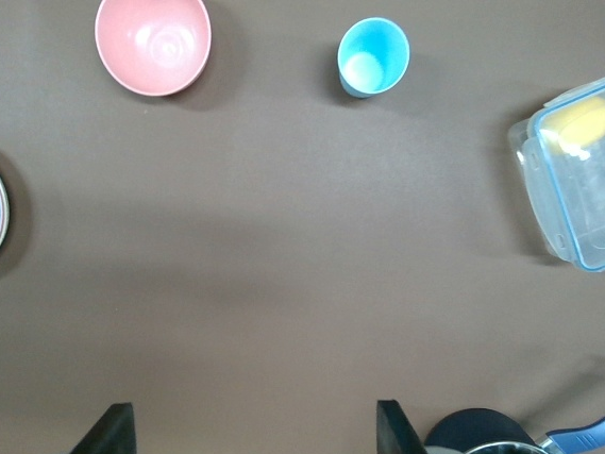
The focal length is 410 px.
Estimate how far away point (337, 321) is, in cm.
57.7
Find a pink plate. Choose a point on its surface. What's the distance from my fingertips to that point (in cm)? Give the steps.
Where the fingertips would meet: at (257, 406), depth ≈ 16.4 cm
Pink plate: at (152, 43), depth ≈ 51.6 cm
Ahead = object depth - fingertip depth = 51.6 - 16.4 = 35.2 cm
Right of the fingertips ≈ -15.6 cm
Down from the fingertips ≈ -33.0 cm
Straight-line distance = √(ahead² + right² + down²) = √(35.2² + (-15.6)² + (-33.0)²) = 50.7 cm
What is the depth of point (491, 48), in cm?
51.0
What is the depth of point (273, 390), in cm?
59.8
